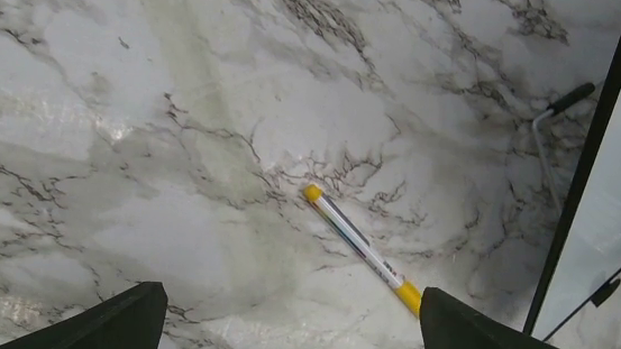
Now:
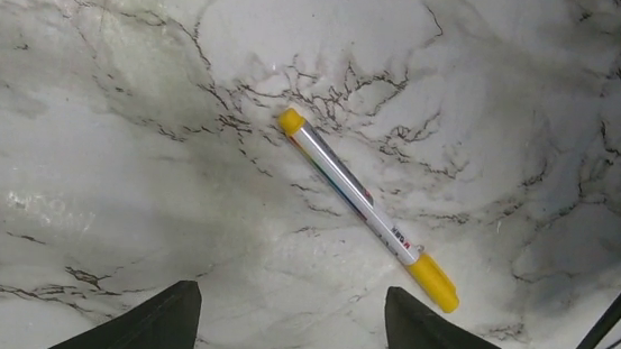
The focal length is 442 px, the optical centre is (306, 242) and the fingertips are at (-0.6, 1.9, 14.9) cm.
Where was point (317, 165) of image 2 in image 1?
[331, 221]
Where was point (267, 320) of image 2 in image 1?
[301, 338]
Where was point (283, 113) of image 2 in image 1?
[307, 188]
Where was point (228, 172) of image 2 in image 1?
[272, 229]
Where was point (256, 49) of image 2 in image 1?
[288, 148]
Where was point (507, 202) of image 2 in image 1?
[457, 240]
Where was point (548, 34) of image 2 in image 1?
[464, 128]
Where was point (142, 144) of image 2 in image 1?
[216, 213]
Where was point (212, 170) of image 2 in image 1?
[261, 228]
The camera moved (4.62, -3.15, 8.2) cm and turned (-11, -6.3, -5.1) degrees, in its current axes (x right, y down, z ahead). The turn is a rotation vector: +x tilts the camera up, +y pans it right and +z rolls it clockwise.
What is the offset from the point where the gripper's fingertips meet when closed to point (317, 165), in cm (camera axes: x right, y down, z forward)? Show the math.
Match in image 1: (331, 221)
Lens distortion: small
With the camera's turn undone = (331, 221) rotated by (11, 6.3, 5.1) degrees = (387, 138)
Shift in x = 387 − 317 = 70 px
Pixels from centre = 387 − 306 = 81 px
Depth = (focal length × move right − pixels from centre × move ahead) ÷ shift = (442 × 4.62 − 81 × 8.2) ÷ 70 = (2042.04 − 664.2) ÷ 70 = 1377.84 ÷ 70 = 19.7 cm
Right of the camera = (x − centre x) × depth ÷ focal length = (317 − 306) × 19.7 ÷ 442 = 0.5 cm
Down from the camera = (y − centre y) × depth ÷ focal length = (165 − 242) × 19.7 ÷ 442 = -3.4 cm
From the fingertips = (right, down, depth) − fingertips = (0.5, -3.4, 19.7) − (-0.6, 1.9, 14.9) = (1.1, -5.3, 4.8) cm
Between the fingers? no
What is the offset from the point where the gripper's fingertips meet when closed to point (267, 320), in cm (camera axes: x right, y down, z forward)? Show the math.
Match in image 1: (301, 338)
Lens distortion: small
With the camera's turn undone = (301, 338) rotated by (11, 6.3, 5.1) degrees = (345, 253)
Shift in x = 345 − 267 = 78 px
Pixels from centre = 345 − 306 = 39 px
Depth = (focal length × move right − pixels from centre × move ahead) ÷ shift = (442 × 4.62 − 39 × 8.2) ÷ 78 = (2042.04 − 319.8) ÷ 78 = 1722.24 ÷ 78 = 22.1 cm
Right of the camera = (x − centre x) × depth ÷ focal length = (267 − 306) × 22.1 ÷ 442 = -2.0 cm
Down from the camera = (y − centre y) × depth ÷ focal length = (320 − 242) × 22.1 ÷ 442 = 3.9 cm
From the fingertips = (right, down, depth) − fingertips = (-2.0, 3.9, 22.1) − (-0.6, 1.9, 14.9) = (-1.4, 2.0, 7.2) cm
Between the fingers? no
